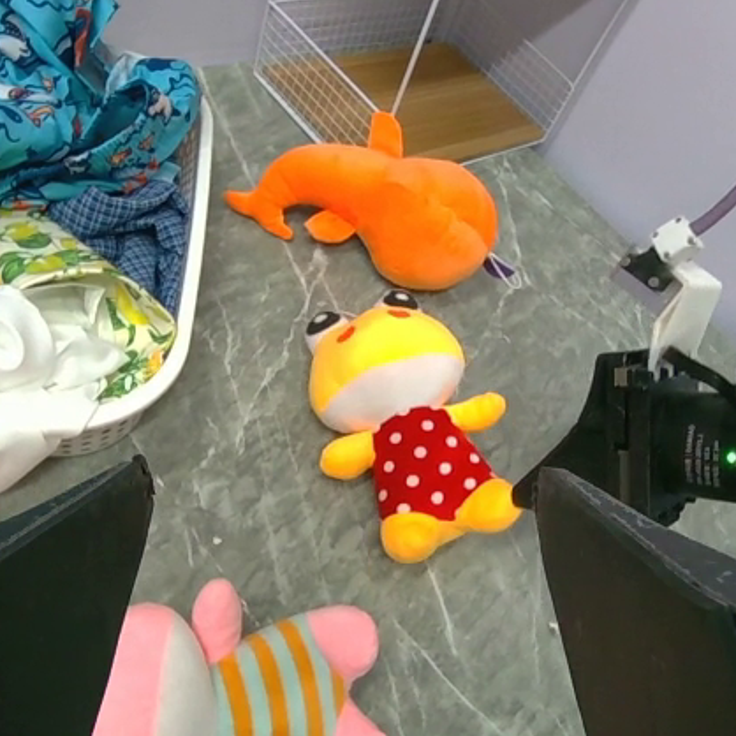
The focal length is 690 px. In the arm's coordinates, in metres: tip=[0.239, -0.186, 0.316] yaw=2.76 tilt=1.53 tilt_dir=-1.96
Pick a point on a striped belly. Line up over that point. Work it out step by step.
Striped belly: pixel (279, 694)
Spot straight below the gripper: (207, 711)
Offset right in the picture ≈ 0.035 m
Offset up in the picture ≈ 0.012 m
Picture right, in the arm's axes = (cos(yaw), sin(yaw)) = (cos(2.76), sin(2.76)) = (-0.928, 0.372)
Picture up, in the arm's axes = (-sin(yaw), cos(yaw)) = (-0.372, -0.928)
Move = offset right * picture right + offset up * picture up = 0.035 * (-0.928, 0.372) + 0.012 * (-0.372, -0.928) = (-0.037, 0.002) m
Target = tip + move = (0.239, -0.186) + (-0.037, 0.002) = (0.202, -0.184) m
Length of the move = sqrt((-0.037)^2 + 0.002^2) = 0.037 m
Lined up before moving (within 0.02 m)? 0.037 >= 0.02, so no
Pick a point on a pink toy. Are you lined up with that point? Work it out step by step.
Pink toy: pixel (217, 715)
Spot straight below the gripper: (207, 711)
Offset right in the picture ≈ 0.005 m
Offset up in the picture ≈ 0.000 m
Picture right, in the arm's axes = (cos(yaw), sin(yaw)) = (cos(2.76), sin(2.76)) = (-0.928, 0.372)
Picture up, in the arm's axes = (-sin(yaw), cos(yaw)) = (-0.372, -0.928)
Move = offset right * picture right + offset up * picture up = 0.005 * (-0.928, 0.372) + 0.000 * (-0.372, -0.928) = (-0.005, 0.002) m
Target = tip + move = (0.239, -0.186) + (-0.005, 0.002) = (0.234, -0.184) m
Length of the move = sqrt((-0.005)^2 + 0.002^2) = 0.005 m
Lined up (within 0.02 m)? 0.005 < 0.02, so yes
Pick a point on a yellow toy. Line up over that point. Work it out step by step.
Yellow toy: pixel (384, 372)
Spot straight below the gripper: (207, 711)
Offset right in the picture ≈ 0.084 m
Offset up in the picture ≈ 0.219 m
Picture right, in the arm's axes = (cos(yaw), sin(yaw)) = (cos(2.76), sin(2.76)) = (-0.928, 0.372)
Picture up, in the arm's axes = (-sin(yaw), cos(yaw)) = (-0.372, -0.928)
Move = offset right * picture right + offset up * picture up = 0.084 * (-0.928, 0.372) + 0.219 * (-0.372, -0.928) = (-0.159, -0.172) m
Target = tip + move = (0.239, -0.186) + (-0.159, -0.172) = (0.080, -0.358) m
Length of the move = sqrt((-0.159)^2 + (-0.172)^2) = 0.234 m
Lined up before moving (within 0.02 m)? 0.234 >= 0.02, so no
